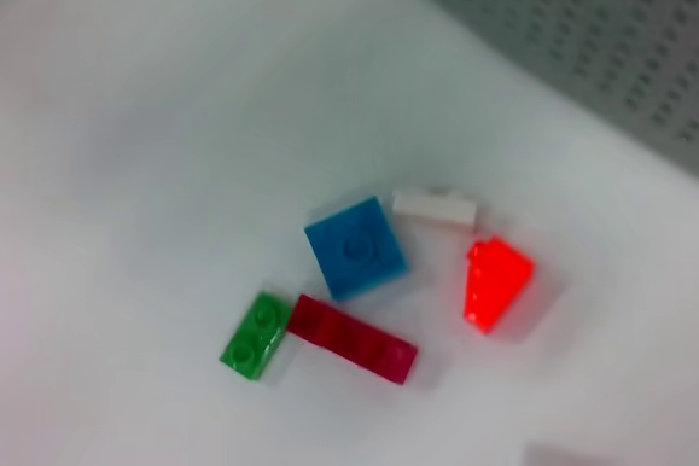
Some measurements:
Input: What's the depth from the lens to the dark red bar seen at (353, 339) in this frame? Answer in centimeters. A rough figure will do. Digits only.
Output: 28
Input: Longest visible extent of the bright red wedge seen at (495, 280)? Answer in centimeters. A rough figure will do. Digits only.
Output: 3
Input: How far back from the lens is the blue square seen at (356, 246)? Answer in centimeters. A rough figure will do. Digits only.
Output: 28
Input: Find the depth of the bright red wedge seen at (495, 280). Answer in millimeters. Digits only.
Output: 269
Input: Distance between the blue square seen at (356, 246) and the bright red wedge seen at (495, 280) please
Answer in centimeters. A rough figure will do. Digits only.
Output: 5
